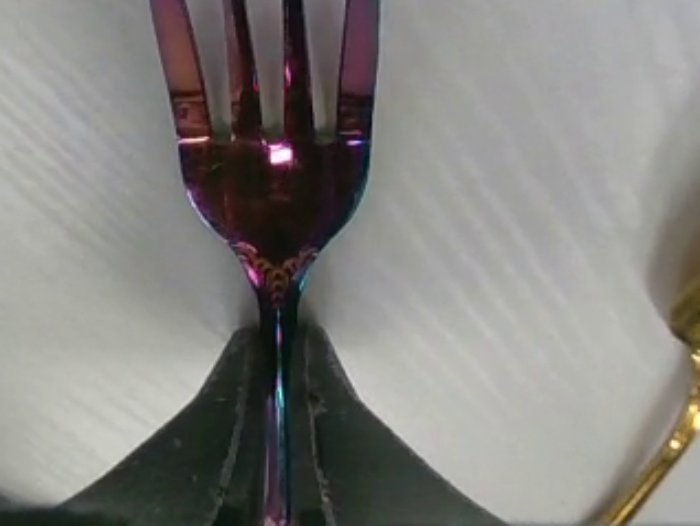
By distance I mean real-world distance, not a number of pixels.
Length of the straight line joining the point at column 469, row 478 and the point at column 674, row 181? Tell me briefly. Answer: ~8.0 centimeters
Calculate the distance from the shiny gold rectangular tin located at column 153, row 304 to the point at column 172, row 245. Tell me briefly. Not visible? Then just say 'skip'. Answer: skip
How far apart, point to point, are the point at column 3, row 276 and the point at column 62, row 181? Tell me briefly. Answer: Approximately 2.3 centimeters.
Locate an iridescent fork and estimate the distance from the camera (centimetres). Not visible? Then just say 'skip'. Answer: column 276, row 201, 11.7 centimeters
